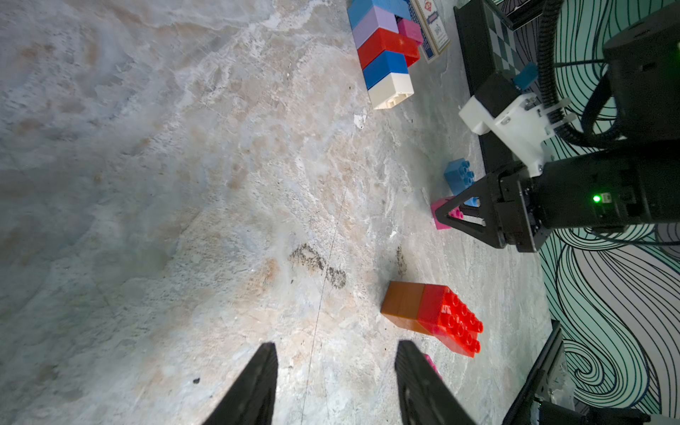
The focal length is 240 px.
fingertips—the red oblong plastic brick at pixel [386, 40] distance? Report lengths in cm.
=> 25.5 centimeters
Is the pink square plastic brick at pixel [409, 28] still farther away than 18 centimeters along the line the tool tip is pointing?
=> yes
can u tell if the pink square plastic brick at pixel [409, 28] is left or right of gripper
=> right
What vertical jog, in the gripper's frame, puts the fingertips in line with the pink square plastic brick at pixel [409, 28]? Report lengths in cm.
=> 14.2 centimeters up
